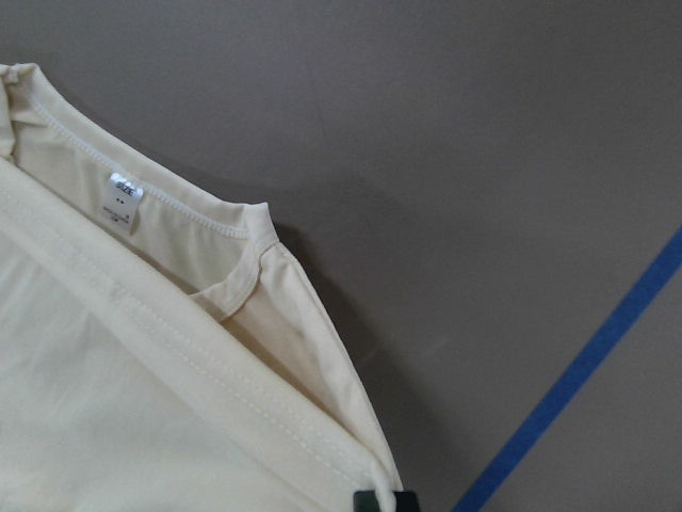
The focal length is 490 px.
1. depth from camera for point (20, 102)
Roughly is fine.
252 millimeters
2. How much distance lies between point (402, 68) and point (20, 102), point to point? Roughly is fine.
194 millimeters
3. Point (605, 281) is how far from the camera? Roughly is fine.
215 millimeters
